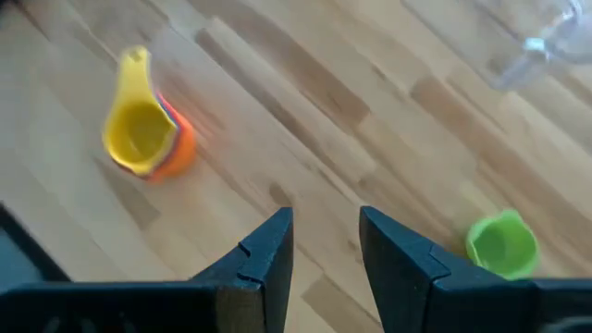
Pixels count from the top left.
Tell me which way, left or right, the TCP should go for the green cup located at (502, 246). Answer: right
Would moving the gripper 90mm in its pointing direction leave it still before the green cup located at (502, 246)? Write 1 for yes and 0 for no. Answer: 1
